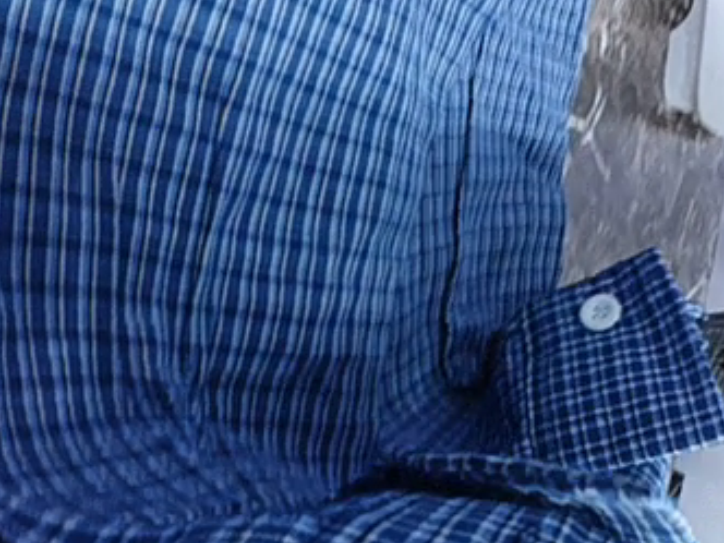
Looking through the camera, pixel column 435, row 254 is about 23.6 centimetres away.
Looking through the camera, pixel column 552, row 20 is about 27.0 centimetres away.
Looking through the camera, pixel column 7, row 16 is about 11.4 centimetres away.
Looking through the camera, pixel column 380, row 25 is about 18.4 centimetres away.
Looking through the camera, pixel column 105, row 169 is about 13.7 centimetres away.
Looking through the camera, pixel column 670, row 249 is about 51.9 centimetres away.
